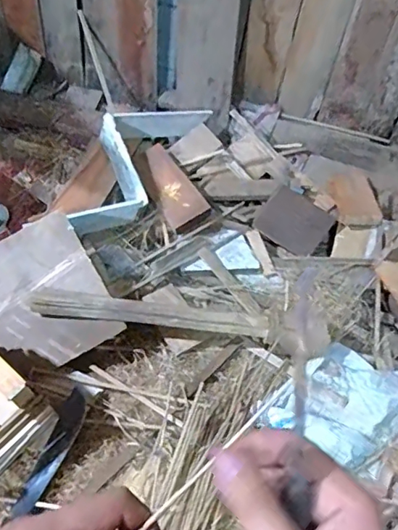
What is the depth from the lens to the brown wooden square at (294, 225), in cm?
121.1
